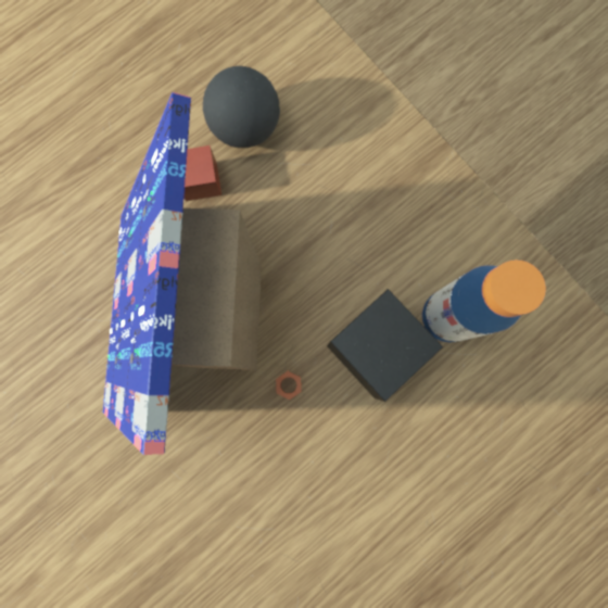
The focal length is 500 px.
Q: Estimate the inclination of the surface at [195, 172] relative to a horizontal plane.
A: 0°.
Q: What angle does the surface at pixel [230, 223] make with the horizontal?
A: 0°.
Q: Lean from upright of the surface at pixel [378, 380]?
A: 90°.
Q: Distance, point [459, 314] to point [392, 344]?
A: 5.4cm.
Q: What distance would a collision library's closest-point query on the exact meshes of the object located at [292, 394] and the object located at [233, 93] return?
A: 18.1cm.
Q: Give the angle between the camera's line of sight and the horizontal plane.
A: 82°.
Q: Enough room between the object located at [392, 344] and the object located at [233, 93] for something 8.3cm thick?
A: Yep.
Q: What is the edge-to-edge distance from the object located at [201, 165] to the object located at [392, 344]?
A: 15.2cm.
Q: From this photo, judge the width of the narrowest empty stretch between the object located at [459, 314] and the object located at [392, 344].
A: 1.2cm.
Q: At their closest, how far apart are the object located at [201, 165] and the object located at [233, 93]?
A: 0.9cm.
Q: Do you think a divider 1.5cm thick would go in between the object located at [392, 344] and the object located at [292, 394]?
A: Yep.
